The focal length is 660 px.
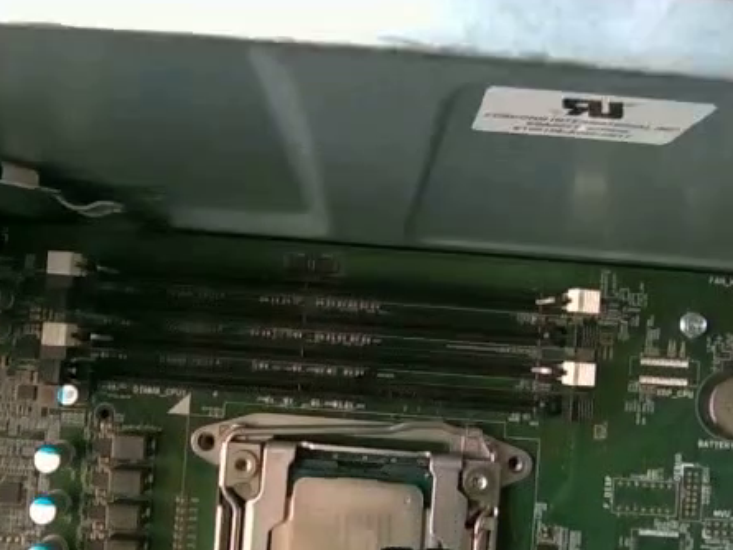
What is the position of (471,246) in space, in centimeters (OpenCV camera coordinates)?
(3.1, -0.8, 19.6)

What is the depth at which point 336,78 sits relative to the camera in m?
0.088

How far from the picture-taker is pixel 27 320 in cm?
19.9

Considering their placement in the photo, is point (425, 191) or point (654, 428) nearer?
point (425, 191)

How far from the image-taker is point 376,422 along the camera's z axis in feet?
0.637

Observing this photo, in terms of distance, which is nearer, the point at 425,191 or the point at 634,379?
the point at 425,191

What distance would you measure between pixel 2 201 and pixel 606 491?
19.5 cm

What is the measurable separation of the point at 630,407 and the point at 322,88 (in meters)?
0.151

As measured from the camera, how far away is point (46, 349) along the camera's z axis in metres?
0.183

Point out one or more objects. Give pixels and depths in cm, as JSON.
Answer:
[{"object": "cpu cover", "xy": [242, 476], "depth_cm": 18.7}]

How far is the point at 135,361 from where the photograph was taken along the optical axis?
197 millimetres

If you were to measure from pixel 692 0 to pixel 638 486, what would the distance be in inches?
6.85

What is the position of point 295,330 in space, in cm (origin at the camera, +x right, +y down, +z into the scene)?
(-2.1, 1.7, 19.8)

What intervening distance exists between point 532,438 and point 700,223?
8.2 cm

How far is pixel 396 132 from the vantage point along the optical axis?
0.106 metres

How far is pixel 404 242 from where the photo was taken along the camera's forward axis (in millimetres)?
200

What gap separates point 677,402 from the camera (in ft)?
0.644
